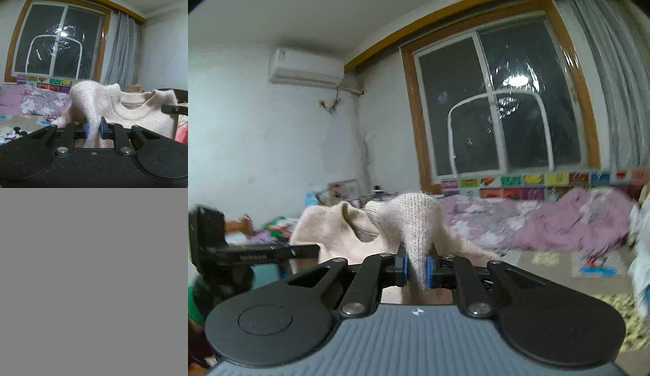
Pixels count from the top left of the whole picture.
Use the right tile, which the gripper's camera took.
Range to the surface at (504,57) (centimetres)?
131.2 centimetres
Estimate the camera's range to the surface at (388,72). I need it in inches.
76.7 inches
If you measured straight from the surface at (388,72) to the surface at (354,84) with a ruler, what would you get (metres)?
0.494 metres
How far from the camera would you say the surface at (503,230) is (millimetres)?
1209 millimetres
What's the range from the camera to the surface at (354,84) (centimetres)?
218.2 centimetres
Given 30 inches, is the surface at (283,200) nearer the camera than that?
nope
